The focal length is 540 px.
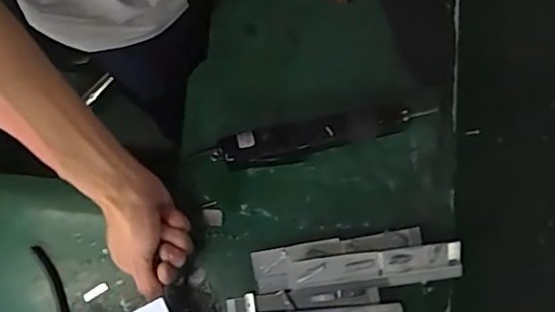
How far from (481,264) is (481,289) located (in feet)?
0.098

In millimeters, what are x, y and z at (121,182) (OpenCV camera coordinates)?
(-138, 23, 481)

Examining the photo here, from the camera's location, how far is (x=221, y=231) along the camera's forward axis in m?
0.589

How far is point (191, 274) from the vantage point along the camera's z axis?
0.578m

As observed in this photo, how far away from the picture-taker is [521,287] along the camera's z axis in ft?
2.023

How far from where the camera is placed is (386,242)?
22.70 inches

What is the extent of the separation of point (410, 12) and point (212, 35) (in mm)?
231

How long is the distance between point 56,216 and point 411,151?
1.291ft

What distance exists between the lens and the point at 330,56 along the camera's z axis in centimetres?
62.3

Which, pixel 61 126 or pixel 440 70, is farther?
pixel 440 70

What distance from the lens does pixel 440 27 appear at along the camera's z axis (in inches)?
24.77

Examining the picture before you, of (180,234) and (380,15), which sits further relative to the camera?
(380,15)

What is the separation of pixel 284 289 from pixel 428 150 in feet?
0.715

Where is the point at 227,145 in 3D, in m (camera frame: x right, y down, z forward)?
(-0.053, -0.011, 0.573)

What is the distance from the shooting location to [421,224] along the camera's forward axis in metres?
0.595

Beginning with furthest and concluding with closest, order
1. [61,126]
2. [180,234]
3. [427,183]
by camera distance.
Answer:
[427,183]
[180,234]
[61,126]

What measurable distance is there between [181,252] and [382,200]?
0.225 meters

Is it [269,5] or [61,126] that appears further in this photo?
[269,5]

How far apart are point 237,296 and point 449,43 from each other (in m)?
0.373

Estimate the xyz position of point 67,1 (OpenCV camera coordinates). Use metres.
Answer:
(-0.186, -0.137, 0.477)

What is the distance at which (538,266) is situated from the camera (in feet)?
1.969

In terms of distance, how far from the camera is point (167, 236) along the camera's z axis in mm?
520

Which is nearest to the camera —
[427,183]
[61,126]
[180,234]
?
[61,126]
